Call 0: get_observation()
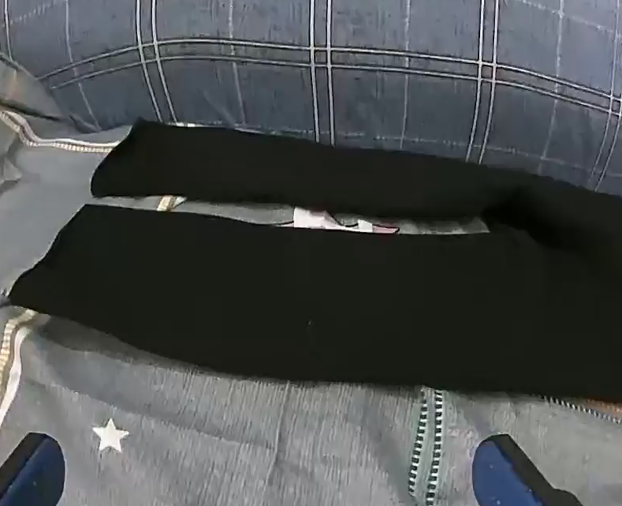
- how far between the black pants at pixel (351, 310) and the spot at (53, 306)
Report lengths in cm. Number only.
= 16.1
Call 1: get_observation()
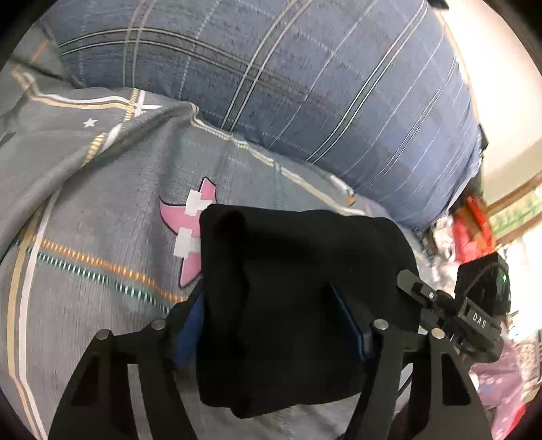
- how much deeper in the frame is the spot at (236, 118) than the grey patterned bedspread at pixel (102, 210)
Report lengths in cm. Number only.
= 10.4
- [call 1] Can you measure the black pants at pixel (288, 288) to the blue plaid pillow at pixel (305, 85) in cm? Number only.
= 22.0
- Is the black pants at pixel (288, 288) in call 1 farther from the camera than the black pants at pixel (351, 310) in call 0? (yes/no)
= no
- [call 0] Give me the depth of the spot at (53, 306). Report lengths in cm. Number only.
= 22.6
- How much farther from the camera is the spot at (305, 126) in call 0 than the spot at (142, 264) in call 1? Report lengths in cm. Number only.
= 32.4
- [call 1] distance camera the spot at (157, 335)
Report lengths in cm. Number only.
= 6.4
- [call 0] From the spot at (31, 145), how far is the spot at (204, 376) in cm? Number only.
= 29.2
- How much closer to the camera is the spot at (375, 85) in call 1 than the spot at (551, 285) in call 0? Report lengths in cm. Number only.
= 8.3
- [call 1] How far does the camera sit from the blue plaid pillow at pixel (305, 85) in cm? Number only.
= 20.0
